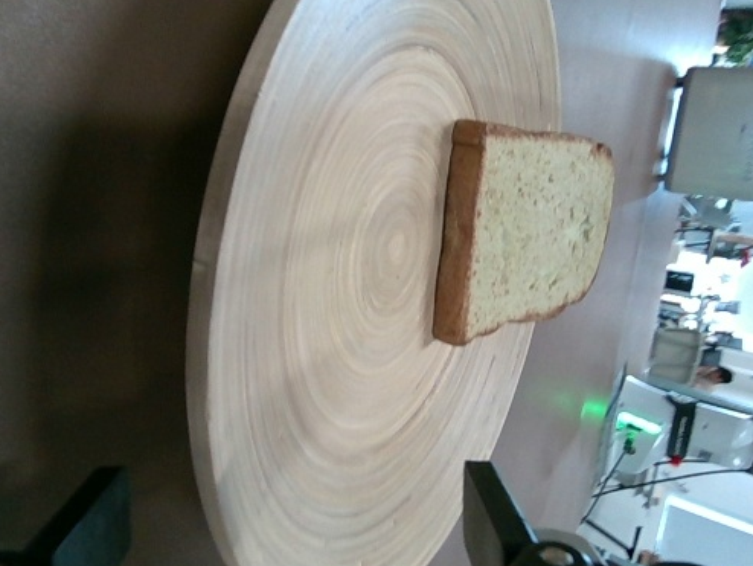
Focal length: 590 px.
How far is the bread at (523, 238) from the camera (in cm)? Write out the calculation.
Actual size ≈ 10.5 cm
Opposite edges: (514, 320), (536, 132)
Size in pixels = √((536 − 514)² + (320 − 132)²) = 189 px
Distance from the camera = focal length × actual size ÷ size in pixels = 590 × 10.5 ÷ 189 = 32.8 cm
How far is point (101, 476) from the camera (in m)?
0.143
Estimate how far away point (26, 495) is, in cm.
15.4
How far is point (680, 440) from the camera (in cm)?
116.1
